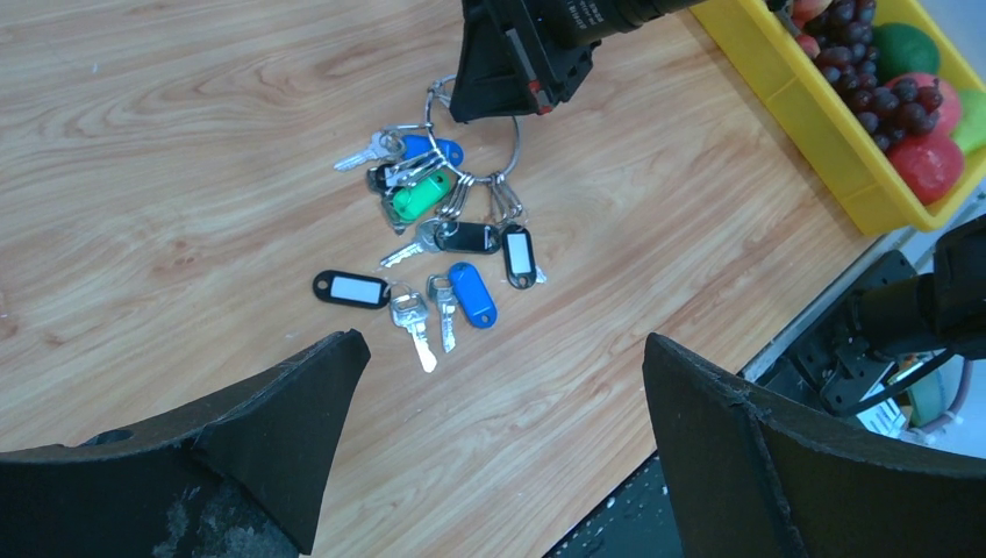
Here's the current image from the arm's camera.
Input: Please estimate how far the black-tagged key seen at (340, 287) lies ahead of the gripper tips along its pointing axis.
Output: 11.7 centimeters
Input: what sideways move puts the gripper in line with the blue-tagged key seen at (470, 291)?
Output: left 2.1 centimeters
Input: Which side of the fingers is the black-tagged key seen at (340, 287) on, and how far over?
Output: left 10.1 centimeters
Input: fingertips to the blue-tagged key seen at (470, 291), forward component along the tool axis only?
Output: 13.1 centimeters
